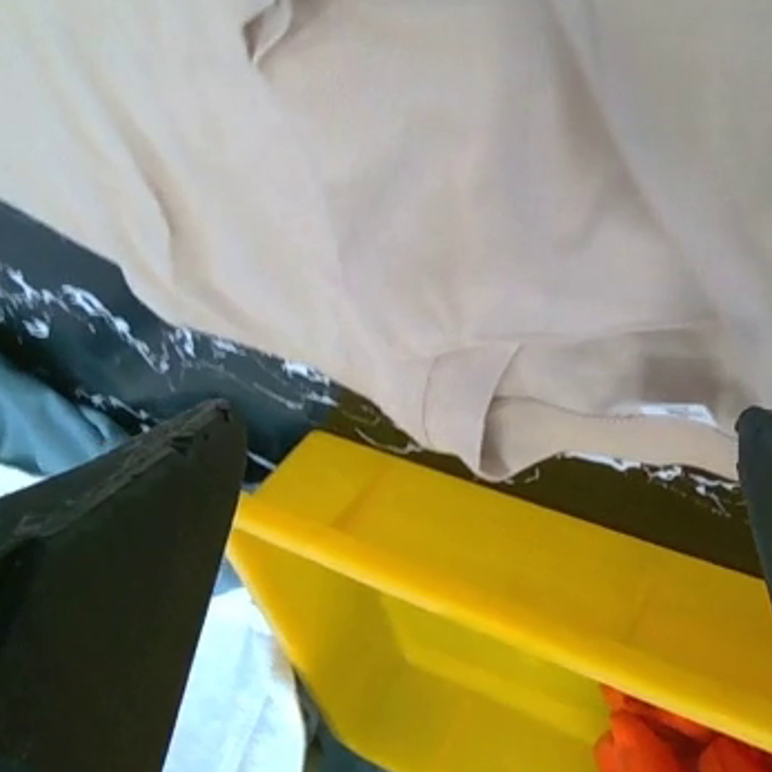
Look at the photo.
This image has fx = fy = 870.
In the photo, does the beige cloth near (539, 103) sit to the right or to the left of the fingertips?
Right.
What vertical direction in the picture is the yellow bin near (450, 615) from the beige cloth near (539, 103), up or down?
Down.
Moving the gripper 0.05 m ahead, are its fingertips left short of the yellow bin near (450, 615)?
No.
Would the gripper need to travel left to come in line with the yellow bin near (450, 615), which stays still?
Yes.
